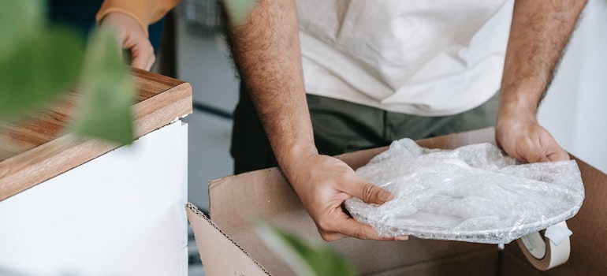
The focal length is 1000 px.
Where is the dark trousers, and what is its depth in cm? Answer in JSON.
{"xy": [348, 128], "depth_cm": 161.7}
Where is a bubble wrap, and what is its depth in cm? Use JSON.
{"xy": [466, 193], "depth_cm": 120.3}
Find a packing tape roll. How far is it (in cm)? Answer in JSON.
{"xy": [547, 247], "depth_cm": 134.8}
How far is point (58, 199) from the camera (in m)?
0.943
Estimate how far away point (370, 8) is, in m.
1.455
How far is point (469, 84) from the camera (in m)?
1.651
